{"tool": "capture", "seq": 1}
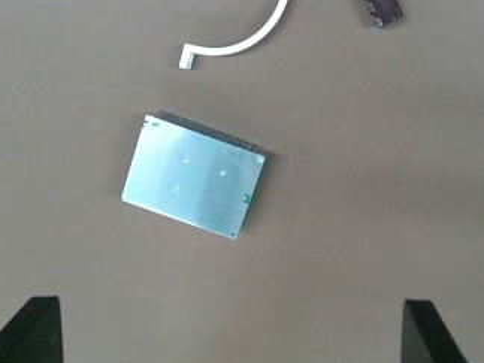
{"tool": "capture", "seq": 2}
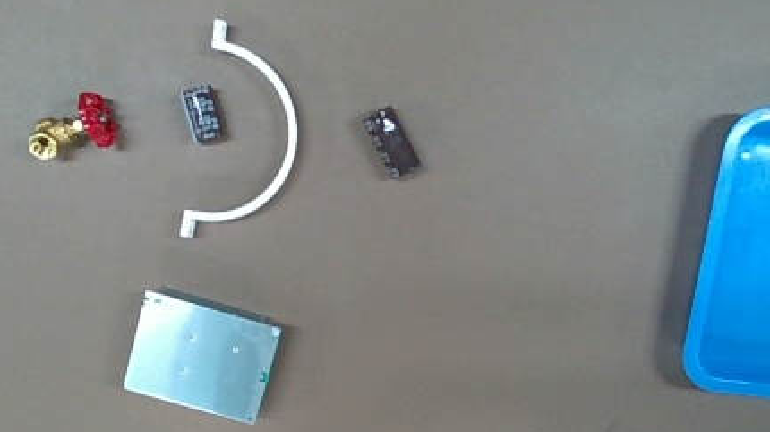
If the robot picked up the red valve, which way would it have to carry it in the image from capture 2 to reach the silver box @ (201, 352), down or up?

Down

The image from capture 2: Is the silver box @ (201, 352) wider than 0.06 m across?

Yes

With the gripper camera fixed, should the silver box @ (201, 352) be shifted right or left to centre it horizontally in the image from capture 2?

Right

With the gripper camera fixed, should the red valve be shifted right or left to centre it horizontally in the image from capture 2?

Right

